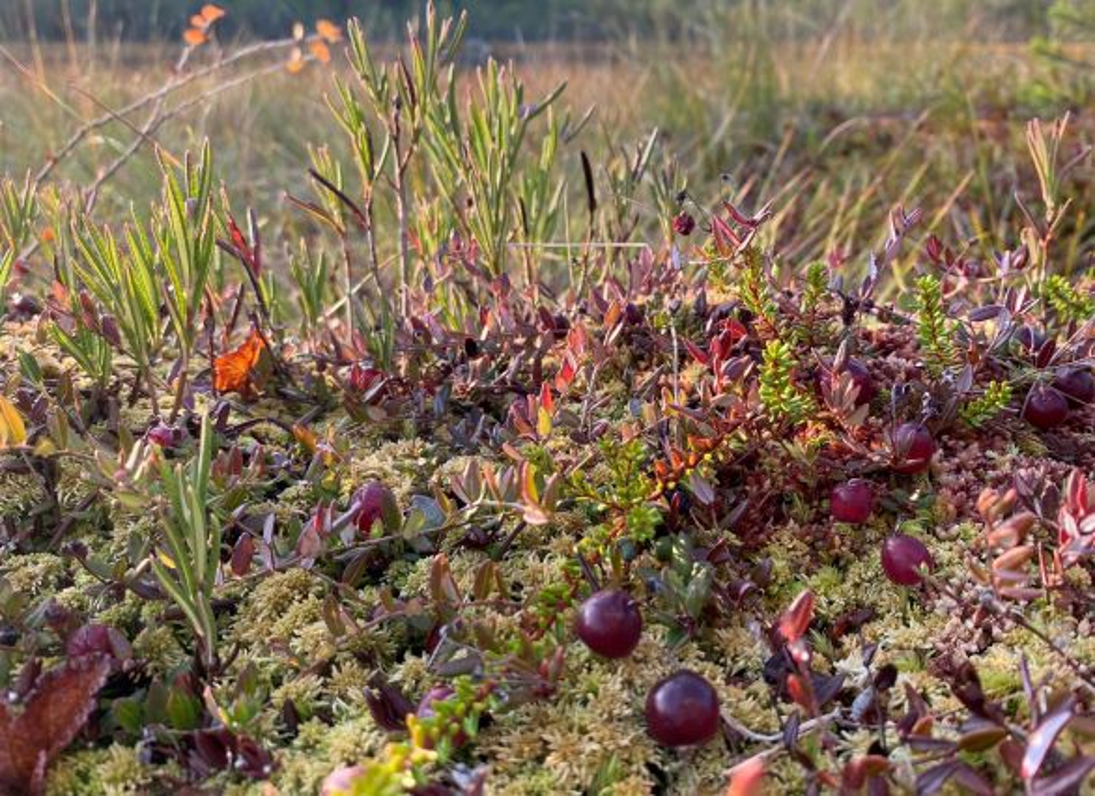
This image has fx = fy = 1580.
the red leaf located at x=1045, y=739 depth estimate (cm): 24.6
the cranberry located at x=682, y=710 distance to camera (cm): 26.6
estimated 3D distance, the cranberry located at x=682, y=710 to the red leaf located at x=1045, y=739 (cm): 5.8
the orange leaf located at x=240, y=367 vs the surface at x=359, y=632 closest: surface at x=359, y=632
depth offset the surface at x=475, y=163 relative to the surface at x=662, y=647 (cm): 11.1
depth to the surface at x=393, y=348 (cm): 38.8
